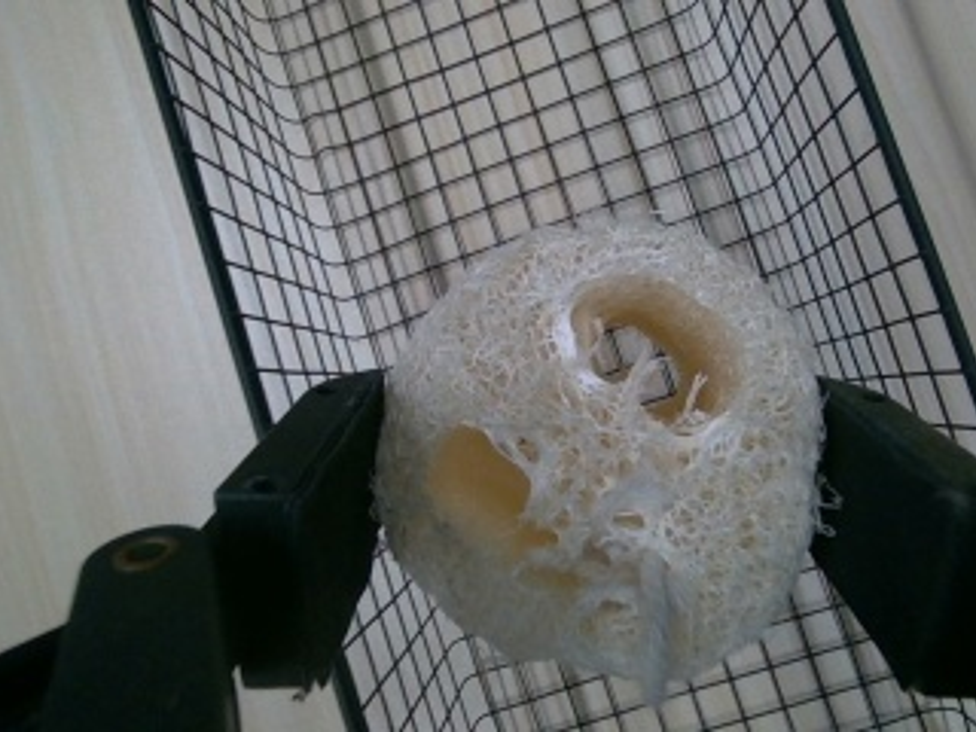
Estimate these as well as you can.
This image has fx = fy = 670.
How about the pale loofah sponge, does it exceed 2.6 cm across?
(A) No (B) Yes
B

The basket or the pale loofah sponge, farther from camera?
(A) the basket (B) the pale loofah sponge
A

